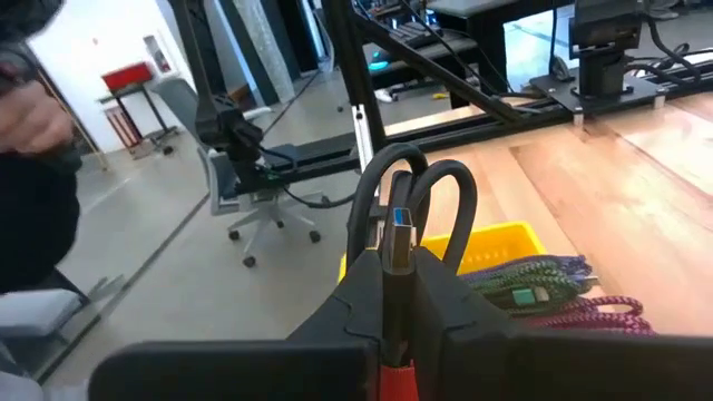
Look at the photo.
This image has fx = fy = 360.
[INFO] nearer item, pixel (496,251) vs the silver plug at (398,251): silver plug at (398,251)
[INFO] farthest of pixel (654,198) and pixel (267,251): pixel (267,251)
[INFO] depth reading for pixel (169,212) (cm): 308
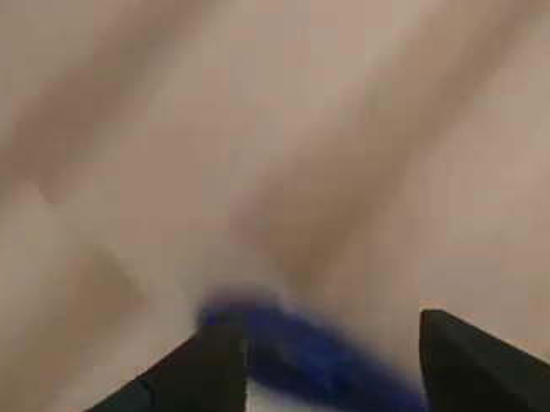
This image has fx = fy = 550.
[INFO] nearer item, pixel (482,389) vs pixel (31,85): pixel (482,389)
[INFO] depth reading for pixel (426,89) (cm): 15
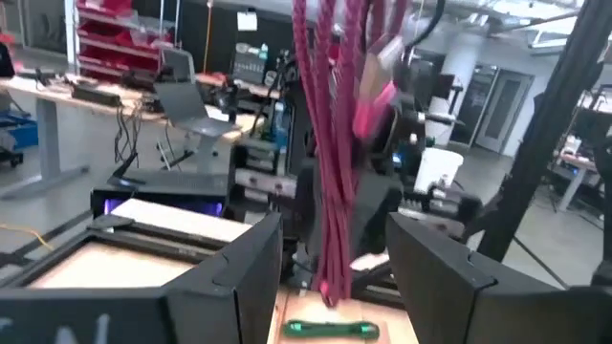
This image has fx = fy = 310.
[INFO] nearer item, pixel (424,287) vs pixel (67,112): pixel (424,287)
[INFO] depth reading for pixel (531,32) (cm): 454
